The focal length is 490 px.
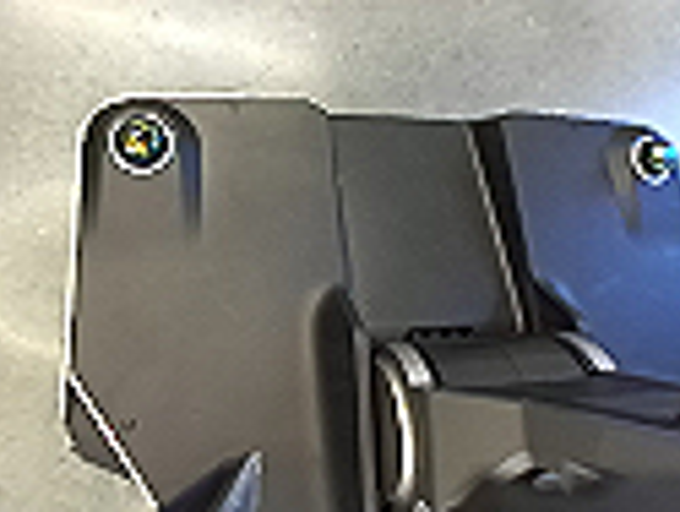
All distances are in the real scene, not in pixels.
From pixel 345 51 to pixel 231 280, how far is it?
1.837ft

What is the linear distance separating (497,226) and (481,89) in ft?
1.499

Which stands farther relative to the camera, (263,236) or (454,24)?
(454,24)

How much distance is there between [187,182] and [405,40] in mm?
588

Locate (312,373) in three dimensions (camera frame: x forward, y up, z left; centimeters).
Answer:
(40.6, -9.6, 2.3)

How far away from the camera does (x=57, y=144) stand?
0.697m

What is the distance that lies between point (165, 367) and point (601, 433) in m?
0.305

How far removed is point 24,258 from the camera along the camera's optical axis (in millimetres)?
676

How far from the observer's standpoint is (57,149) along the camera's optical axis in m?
0.696

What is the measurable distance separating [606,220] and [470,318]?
192 mm

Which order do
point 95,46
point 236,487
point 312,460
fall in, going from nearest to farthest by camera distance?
point 236,487
point 312,460
point 95,46

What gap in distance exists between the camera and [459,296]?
502 millimetres

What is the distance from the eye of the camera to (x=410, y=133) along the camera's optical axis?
1.846 feet

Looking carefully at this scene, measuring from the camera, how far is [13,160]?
682mm

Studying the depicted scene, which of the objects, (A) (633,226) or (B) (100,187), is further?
(A) (633,226)

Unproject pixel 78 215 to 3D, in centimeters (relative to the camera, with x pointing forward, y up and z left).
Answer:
(40.3, 3.4, 21.6)

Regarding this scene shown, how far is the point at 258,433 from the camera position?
387mm

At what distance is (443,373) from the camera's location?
353 mm

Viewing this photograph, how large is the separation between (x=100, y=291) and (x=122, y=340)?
0.044 meters

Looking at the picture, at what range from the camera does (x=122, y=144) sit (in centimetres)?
41.3

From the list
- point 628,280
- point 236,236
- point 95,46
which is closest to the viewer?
point 236,236

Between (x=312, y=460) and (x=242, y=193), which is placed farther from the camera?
(x=242, y=193)

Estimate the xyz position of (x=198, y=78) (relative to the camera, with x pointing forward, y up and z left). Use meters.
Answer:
(0.764, 0.276, 0.221)
